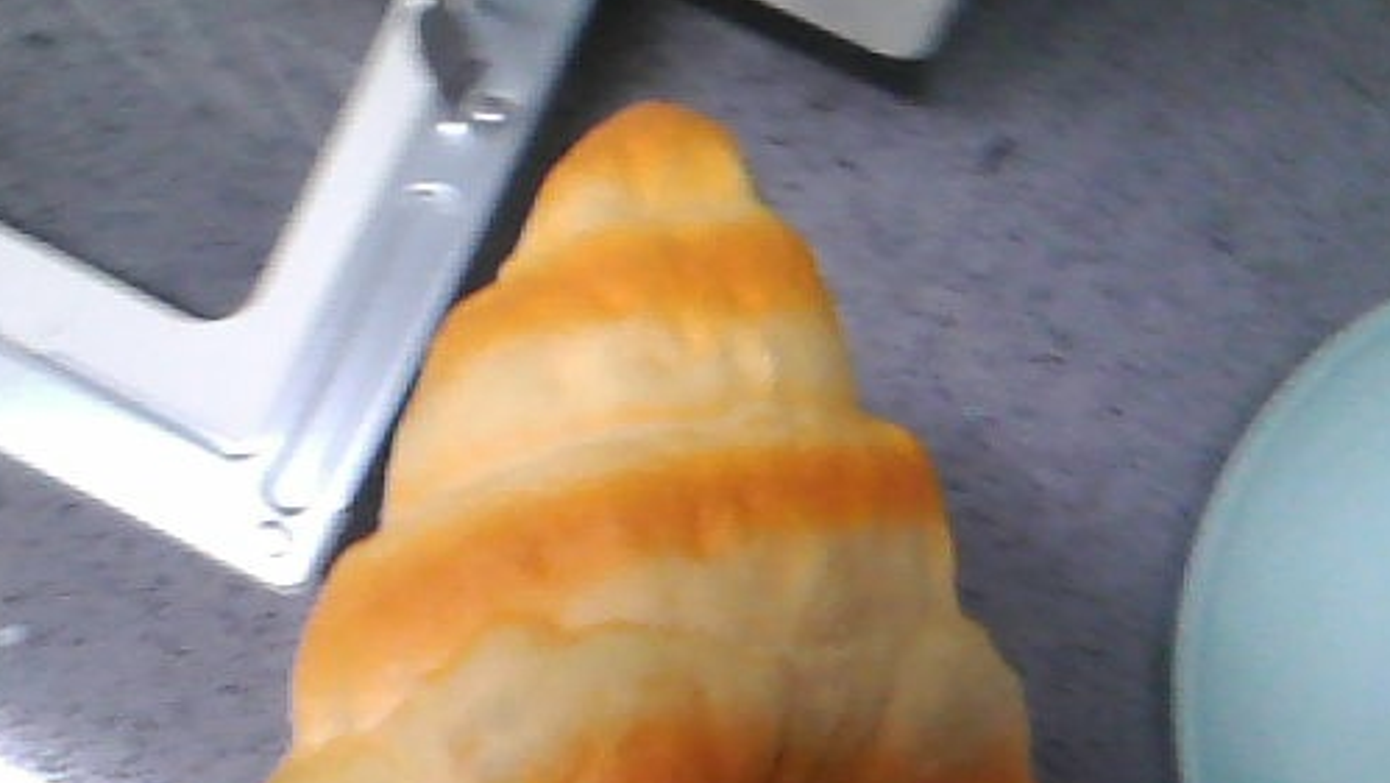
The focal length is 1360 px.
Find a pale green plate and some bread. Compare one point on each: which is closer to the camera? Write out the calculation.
Pale green plate: pixel (1357, 645), depth ~ 30.4 cm
Bread: pixel (644, 617), depth ~ 11.4 cm
Compare the depths: 11.4 < 30.4
Closer: bread
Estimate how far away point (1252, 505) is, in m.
0.295
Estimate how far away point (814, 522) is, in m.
0.120
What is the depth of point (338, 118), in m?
0.313
